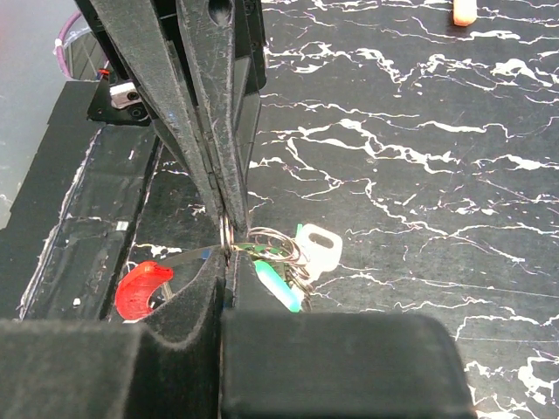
point (90, 112) depth value ... 38.8 cm.
depth at point (459, 162) ... 36.6 cm.
point (542, 259) camera range ... 32.2 cm.
viewer distance to point (443, 154) ... 37.1 cm.
camera-to-point (445, 213) distance ... 34.0 cm.
